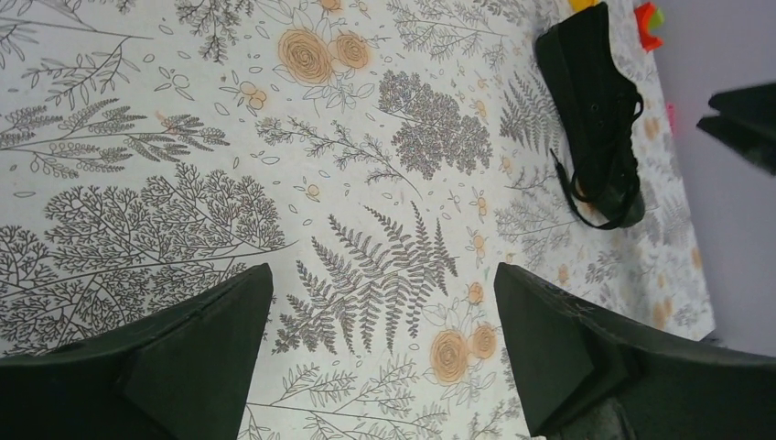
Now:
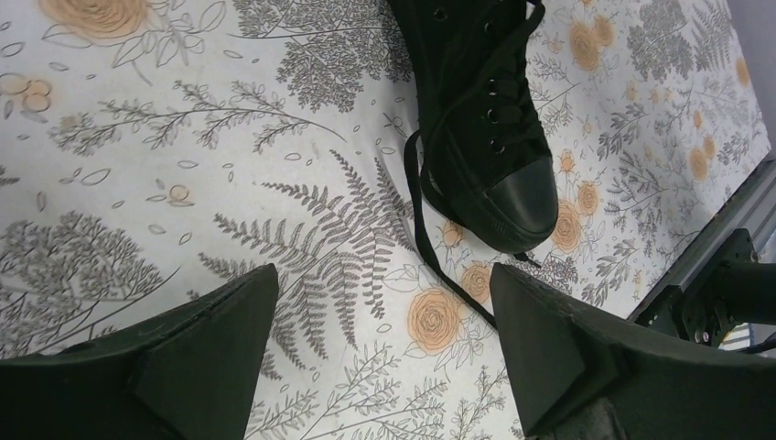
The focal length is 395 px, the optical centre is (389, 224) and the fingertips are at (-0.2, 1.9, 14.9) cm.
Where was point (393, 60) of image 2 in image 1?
[463, 158]
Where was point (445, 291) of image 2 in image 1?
[461, 337]
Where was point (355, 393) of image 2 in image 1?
[382, 391]
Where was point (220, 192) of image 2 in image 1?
[337, 200]
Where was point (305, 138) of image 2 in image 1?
[397, 186]
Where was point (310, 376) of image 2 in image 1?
[355, 361]
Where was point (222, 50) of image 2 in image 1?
[365, 112]
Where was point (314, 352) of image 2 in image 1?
[363, 343]
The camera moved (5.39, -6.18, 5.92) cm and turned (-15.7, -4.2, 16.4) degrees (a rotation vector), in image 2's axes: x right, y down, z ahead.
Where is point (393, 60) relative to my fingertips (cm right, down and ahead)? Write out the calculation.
Same point in image 1: (463, 158)
Lens distortion: small
Without the rotation = (463, 158) rotated by (15.7, 4.2, -16.4) degrees = (461, 12)
Shift in x = 461 - 393 = 68 px
Pixels from centre = 461 - 389 = 72 px
Depth = (focal length × move right - pixels from centre × move ahead) / shift = (395 × 5.39 - 72 × 5.92) / 68 = (2129.05 - 426.24) / 68 = 1702.81 / 68 = 25.0 cm
Right of the camera = (x - centre x) × depth / focal length = (393 - 389) × 25.0 / 395 = 0.3 cm
Down from the camera = (y - centre y) × depth / focal length = (60 - 224) × 25.0 / 395 = -10.4 cm
Offset = (right, down, depth) - fingertips = (0.3, -10.4, 25.0) - (-0.2, 1.9, 14.9) = (0.5, -12.3, 10.1) cm
Would the fingertips close on that exact spot? no
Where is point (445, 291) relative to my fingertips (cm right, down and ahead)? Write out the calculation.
Same point in image 1: (461, 337)
Lens distortion: small
Without the rotation = (461, 337) rotated by (15.7, 4.2, -16.4) degrees = (502, 200)
Shift in y = 200 - 291 = -91 px
Pixels from centre = 200 - 224 = -24 px
Depth = (focal length × move down - pixels from centre × move ahead) / shift = (395 × (-6.18) - (-24) × 5.92) / (-91) = (-2441.1 - (-142.08)) / (-91) = -2299.02 / (-91) = 25.3 cm
Right of the camera = (x - centre x) × depth / focal length = (445 - 389) × 25.3 / 395 = 3.6 cm
Down from the camera = (y - centre y) × depth / focal length = (291 - 224) × 25.3 / 395 = 4.3 cm
Offset = (right, down, depth) - fingertips = (3.6, 4.3, 25.3) - (-0.2, 1.9, 14.9) = (3.8, 2.4, 10.4) cm
Would the fingertips close on that exact spot? no
